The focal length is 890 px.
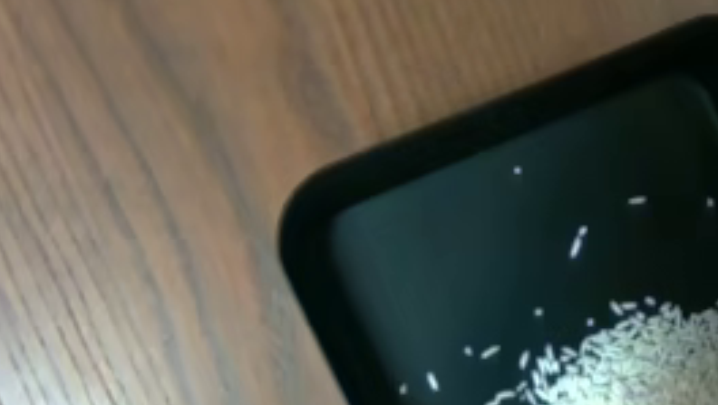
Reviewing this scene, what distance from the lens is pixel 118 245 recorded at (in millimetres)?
309

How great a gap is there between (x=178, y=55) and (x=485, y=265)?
124 mm

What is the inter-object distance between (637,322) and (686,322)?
0.020m

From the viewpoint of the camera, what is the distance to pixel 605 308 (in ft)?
1.030

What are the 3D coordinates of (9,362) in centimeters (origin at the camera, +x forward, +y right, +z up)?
(30.2, -10.7, -5.2)

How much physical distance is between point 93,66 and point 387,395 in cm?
14.4

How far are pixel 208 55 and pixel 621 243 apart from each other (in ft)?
0.517

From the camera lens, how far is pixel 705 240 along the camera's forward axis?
0.320m

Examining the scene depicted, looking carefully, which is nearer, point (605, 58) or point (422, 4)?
point (605, 58)

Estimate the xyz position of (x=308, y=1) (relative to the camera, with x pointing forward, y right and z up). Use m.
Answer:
(0.323, -0.015, 0.068)

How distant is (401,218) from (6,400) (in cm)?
13.7

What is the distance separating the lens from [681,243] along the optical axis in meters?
0.319

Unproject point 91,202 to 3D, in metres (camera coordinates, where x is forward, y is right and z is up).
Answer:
(0.311, -0.083, -0.001)

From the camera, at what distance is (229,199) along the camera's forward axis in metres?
0.313

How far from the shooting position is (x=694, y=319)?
0.316 metres

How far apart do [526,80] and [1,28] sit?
17.2 cm

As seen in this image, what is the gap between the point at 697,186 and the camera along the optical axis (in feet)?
1.059

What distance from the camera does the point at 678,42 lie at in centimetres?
30.4

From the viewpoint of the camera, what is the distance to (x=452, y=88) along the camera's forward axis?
1.055 ft
